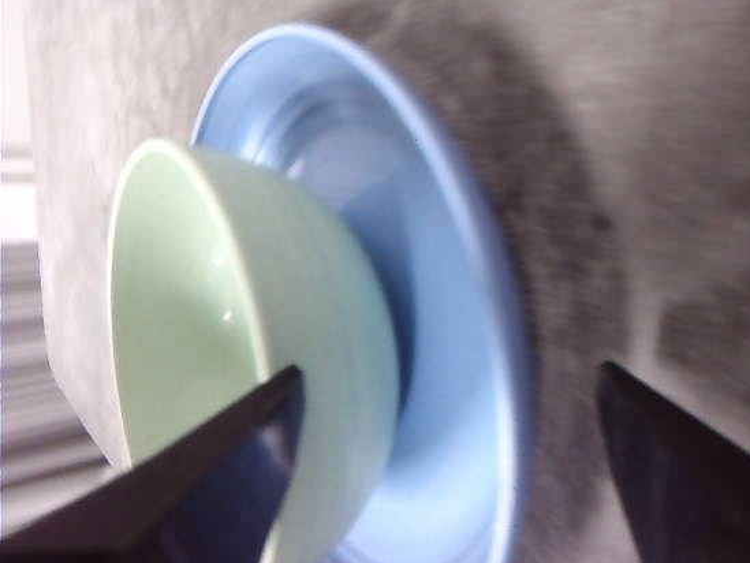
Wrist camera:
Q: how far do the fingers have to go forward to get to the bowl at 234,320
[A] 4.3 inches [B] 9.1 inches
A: A
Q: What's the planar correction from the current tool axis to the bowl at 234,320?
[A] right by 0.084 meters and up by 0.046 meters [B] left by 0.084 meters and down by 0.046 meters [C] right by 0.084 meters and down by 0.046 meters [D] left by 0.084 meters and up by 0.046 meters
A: B
